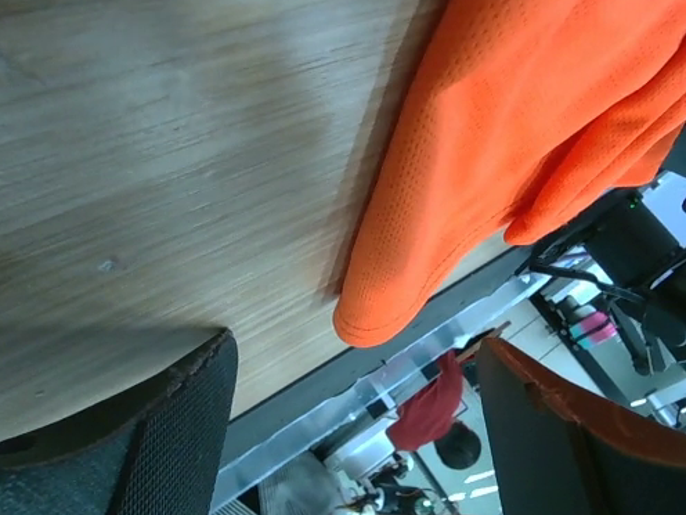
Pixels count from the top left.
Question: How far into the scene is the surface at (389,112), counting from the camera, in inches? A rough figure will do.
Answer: 4

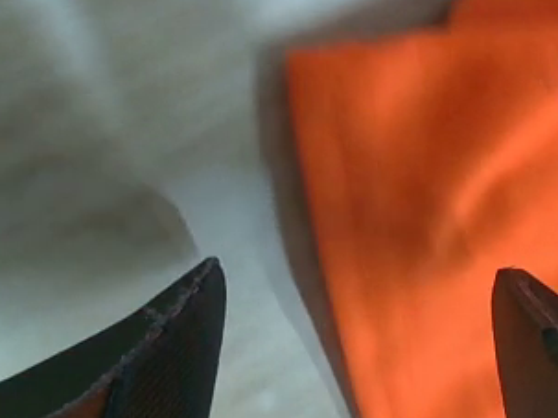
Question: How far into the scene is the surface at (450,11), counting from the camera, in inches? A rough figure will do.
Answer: 6

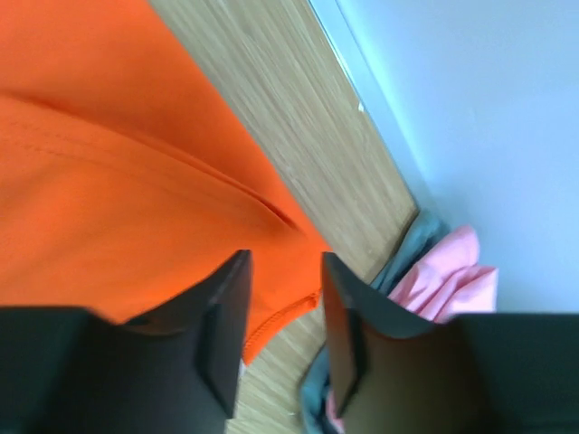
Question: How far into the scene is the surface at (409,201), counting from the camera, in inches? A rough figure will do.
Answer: 13

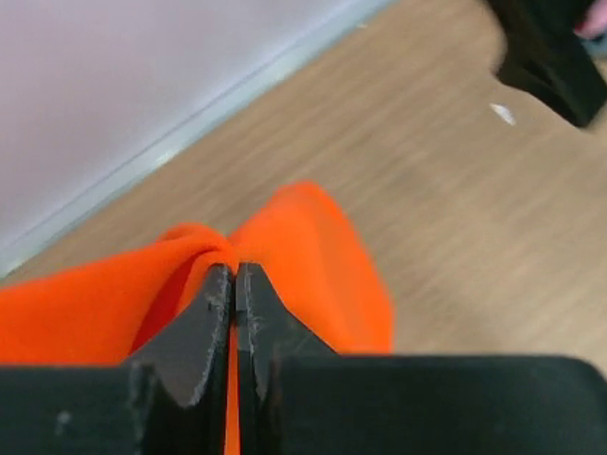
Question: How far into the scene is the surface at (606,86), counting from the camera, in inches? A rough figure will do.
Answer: 11

